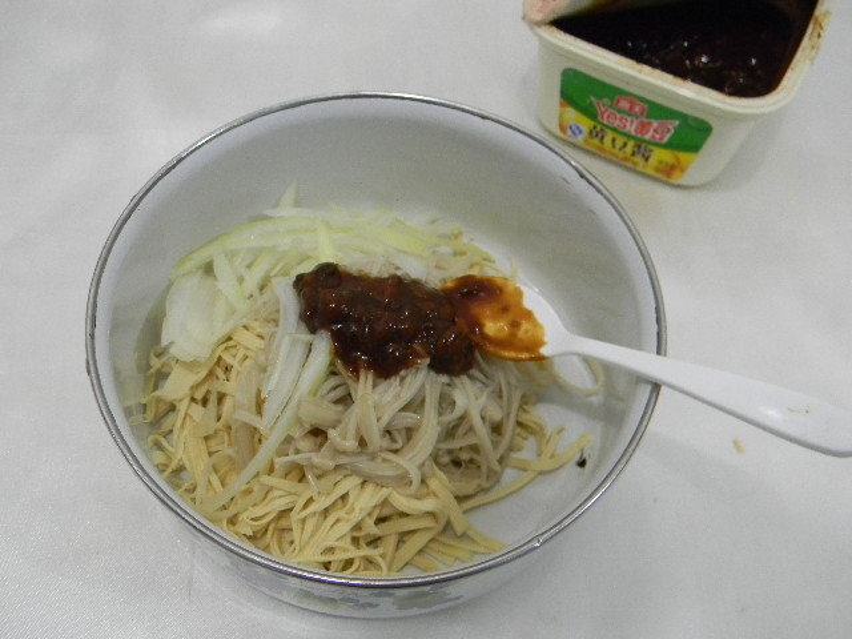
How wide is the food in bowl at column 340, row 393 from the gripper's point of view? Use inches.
5.6

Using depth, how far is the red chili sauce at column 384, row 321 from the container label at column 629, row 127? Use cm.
14.6

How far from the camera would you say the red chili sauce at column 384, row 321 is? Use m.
0.406

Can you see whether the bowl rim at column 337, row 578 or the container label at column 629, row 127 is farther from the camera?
container label

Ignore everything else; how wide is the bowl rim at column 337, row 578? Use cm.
17.2

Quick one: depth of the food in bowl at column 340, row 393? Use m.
0.423

